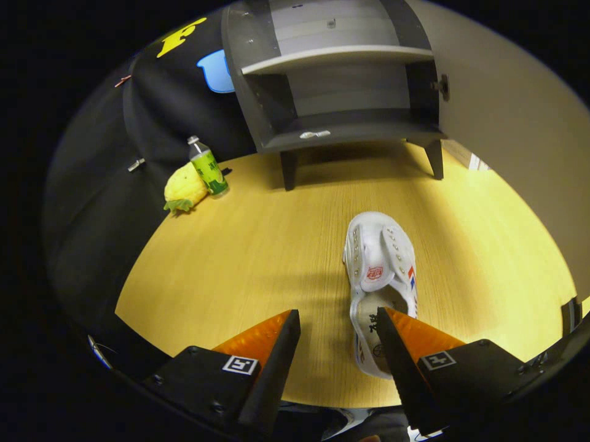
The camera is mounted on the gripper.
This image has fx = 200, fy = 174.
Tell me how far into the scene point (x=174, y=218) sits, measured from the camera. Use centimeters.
Approximately 53.6 centimeters

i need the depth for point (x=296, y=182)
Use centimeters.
Approximately 45.5 centimeters

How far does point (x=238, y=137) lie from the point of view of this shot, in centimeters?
Approximately 67.7 centimeters

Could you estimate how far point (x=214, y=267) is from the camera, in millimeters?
Approximately 332 millimeters

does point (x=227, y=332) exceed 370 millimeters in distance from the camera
No

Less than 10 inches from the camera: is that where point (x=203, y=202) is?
No

